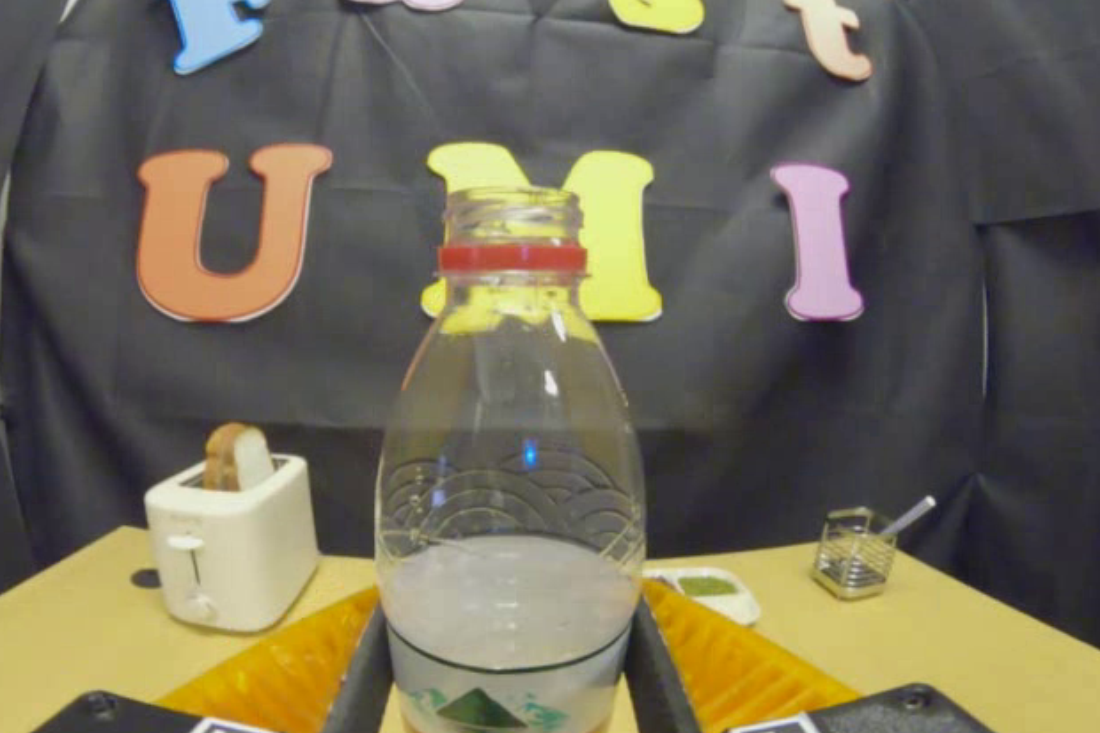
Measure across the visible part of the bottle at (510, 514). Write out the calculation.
Actual size ≈ 5.3 cm
Endpoints: (377, 514), (643, 514)
Apparent size = 643 - 377 = 266 px
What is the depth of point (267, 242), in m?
0.760
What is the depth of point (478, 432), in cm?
10.2
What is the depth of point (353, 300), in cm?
77.2
